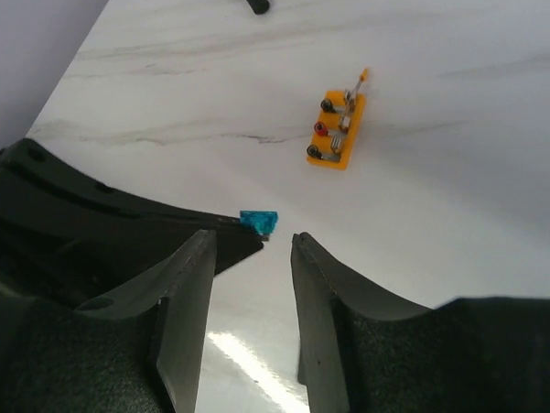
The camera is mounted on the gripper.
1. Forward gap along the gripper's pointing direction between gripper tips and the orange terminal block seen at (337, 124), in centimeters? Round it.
That'd be 19 centimeters.
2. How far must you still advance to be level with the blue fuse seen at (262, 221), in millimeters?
About 23 millimeters, forward only.
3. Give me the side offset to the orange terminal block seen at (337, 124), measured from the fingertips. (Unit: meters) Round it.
Close to 0.08 meters right.
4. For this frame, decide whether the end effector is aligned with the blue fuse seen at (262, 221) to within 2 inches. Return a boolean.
true
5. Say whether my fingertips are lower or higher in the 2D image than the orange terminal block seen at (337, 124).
In the 2D image, the fingertips appear lower than the orange terminal block seen at (337, 124).
